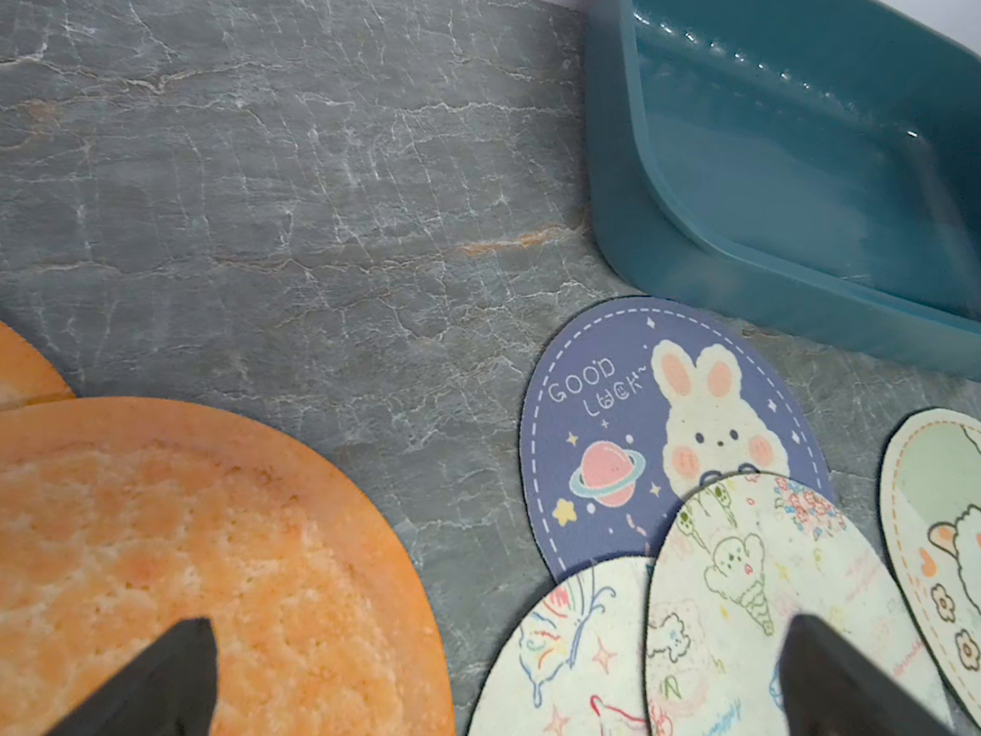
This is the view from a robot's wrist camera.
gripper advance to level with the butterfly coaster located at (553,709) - 0.07 meters
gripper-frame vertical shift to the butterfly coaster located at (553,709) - 0.13 meters down
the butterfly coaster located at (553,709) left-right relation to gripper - right
